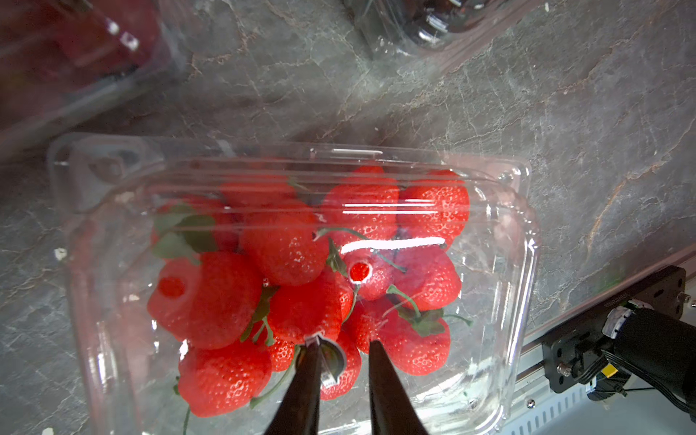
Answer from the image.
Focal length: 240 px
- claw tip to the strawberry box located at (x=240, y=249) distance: 0.063 m.
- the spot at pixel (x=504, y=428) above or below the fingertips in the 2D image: Below.
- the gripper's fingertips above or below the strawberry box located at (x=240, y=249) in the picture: Below.
